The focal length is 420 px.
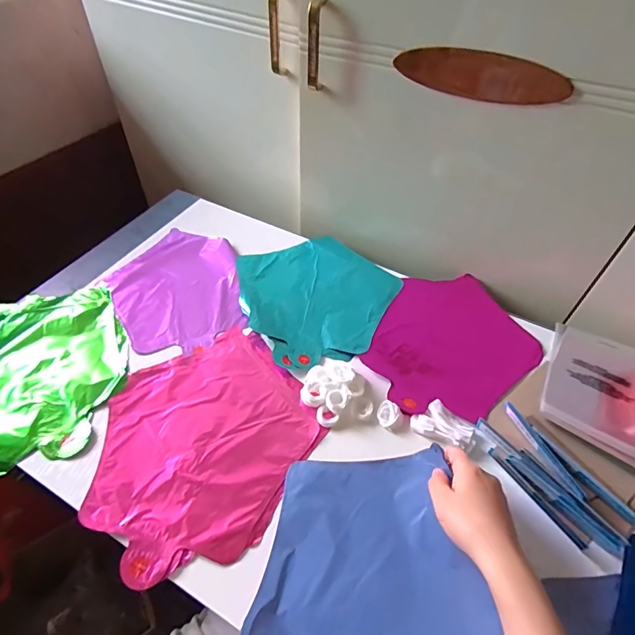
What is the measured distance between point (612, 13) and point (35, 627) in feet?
5.456

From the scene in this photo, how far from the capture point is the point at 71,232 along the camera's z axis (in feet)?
3.964

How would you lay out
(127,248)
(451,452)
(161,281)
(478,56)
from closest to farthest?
(451,452) → (478,56) → (161,281) → (127,248)

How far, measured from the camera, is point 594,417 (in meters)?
0.631

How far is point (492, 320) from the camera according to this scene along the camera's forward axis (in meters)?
0.602

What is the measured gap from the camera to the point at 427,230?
70.4cm

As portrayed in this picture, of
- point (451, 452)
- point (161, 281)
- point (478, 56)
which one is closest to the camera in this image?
point (451, 452)

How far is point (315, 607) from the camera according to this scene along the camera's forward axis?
372 mm

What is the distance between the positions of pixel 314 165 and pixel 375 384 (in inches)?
14.16

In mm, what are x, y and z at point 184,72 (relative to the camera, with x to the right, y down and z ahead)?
(-354, -655, 1085)

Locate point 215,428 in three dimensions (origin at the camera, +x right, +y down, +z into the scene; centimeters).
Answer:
(-11.6, 12.6, 47.7)

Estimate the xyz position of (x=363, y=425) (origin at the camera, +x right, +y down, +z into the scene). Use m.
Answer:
(0.054, 0.124, 0.485)

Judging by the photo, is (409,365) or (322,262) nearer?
(409,365)

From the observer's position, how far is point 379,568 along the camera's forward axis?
1.290 ft

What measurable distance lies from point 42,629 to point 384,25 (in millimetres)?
1224

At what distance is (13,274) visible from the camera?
1061 millimetres

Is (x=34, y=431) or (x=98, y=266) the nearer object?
(x=34, y=431)

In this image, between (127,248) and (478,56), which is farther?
(127,248)

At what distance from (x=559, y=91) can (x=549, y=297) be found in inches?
13.16

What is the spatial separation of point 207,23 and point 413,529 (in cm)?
123.7

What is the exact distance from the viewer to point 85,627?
32.46 inches

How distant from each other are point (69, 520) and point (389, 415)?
2.562ft

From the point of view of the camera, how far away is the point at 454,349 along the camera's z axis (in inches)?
22.42
